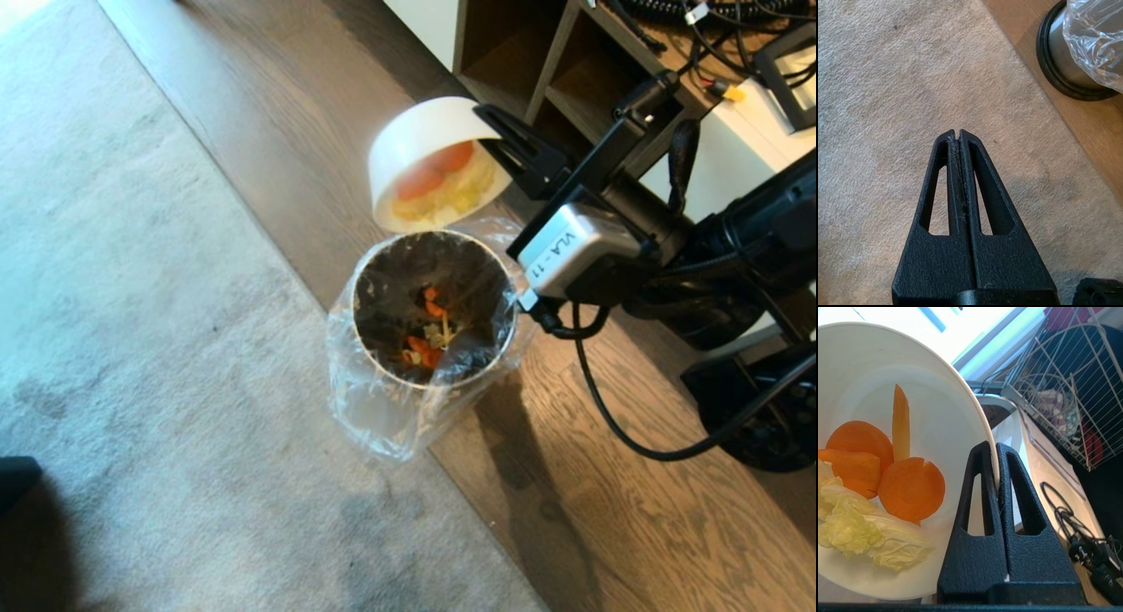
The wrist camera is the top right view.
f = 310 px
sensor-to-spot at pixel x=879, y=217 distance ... 62 cm
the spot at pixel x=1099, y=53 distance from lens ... 43 cm
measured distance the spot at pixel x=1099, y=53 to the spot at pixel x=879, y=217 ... 48 cm
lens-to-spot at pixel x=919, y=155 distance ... 64 cm
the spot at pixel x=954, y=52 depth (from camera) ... 66 cm
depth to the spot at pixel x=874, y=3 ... 64 cm
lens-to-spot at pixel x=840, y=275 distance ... 60 cm
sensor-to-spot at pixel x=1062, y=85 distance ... 68 cm
